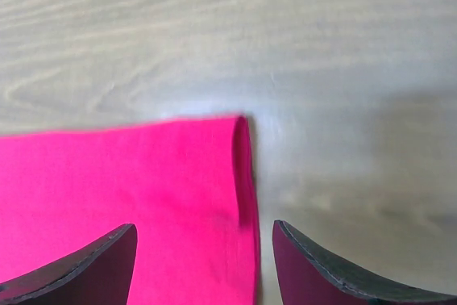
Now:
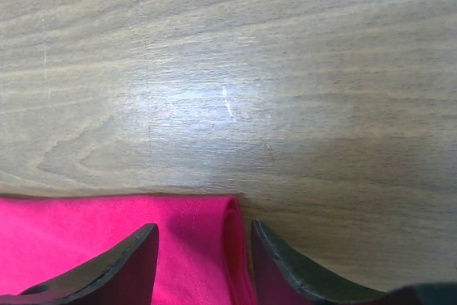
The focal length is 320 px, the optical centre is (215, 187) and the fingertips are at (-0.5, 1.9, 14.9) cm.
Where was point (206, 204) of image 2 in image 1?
[220, 125]
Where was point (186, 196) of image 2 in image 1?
[209, 121]
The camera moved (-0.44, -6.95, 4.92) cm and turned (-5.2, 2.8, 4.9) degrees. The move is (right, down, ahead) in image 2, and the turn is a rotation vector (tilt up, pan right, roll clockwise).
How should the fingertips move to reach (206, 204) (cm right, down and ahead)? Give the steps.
Same point in image 1: (220, 125)
Lens distortion: small
With the camera's turn undone = (220, 125) rotated by (5.2, -2.8, -4.9) degrees = (198, 95)
Shift in y = 95 - 204 = -109 px
Pixels from centre = 95 - 187 = -92 px
Depth = (focal length × move down - pixels from centre × move ahead) / shift = (320 × (-6.95) - (-92) × 4.92) / (-109) = (-2224 - (-452.64)) / (-109) = -1771.36 / (-109) = 16.3 cm
Right of the camera = (x - centre x) × depth / focal length = (206 - 215) × 16.3 / 320 = -0.5 cm
Down from the camera = (y - centre y) × depth / focal length = (204 - 187) × 16.3 / 320 = 0.9 cm
From the fingertips = (right, down, depth) - fingertips = (-0.5, 0.9, 16.3) - (-0.5, 1.9, 14.9) = (0.0, -1.0, 1.4) cm
Between the fingers? no
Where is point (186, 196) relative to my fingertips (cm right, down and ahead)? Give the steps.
Same point in image 1: (209, 121)
Lens distortion: small
With the camera's turn undone = (209, 121) rotated by (5.2, -2.8, -4.9) degrees = (186, 91)
Shift in y = 91 - 196 = -105 px
Pixels from centre = 91 - 187 = -96 px
Depth = (focal length × move down - pixels from centre × move ahead) / shift = (320 × (-6.95) - (-96) × 4.92) / (-105) = (-2224 - (-472.32)) / (-105) = -1751.68 / (-105) = 16.7 cm
Right of the camera = (x - centre x) × depth / focal length = (186 - 215) × 16.7 / 320 = -1.5 cm
Down from the camera = (y - centre y) × depth / focal length = (196 - 187) × 16.7 / 320 = 0.5 cm
From the fingertips = (right, down, depth) - fingertips = (-1.5, 0.5, 16.7) - (-0.5, 1.9, 14.9) = (-1.0, -1.4, 1.8) cm
Between the fingers? no
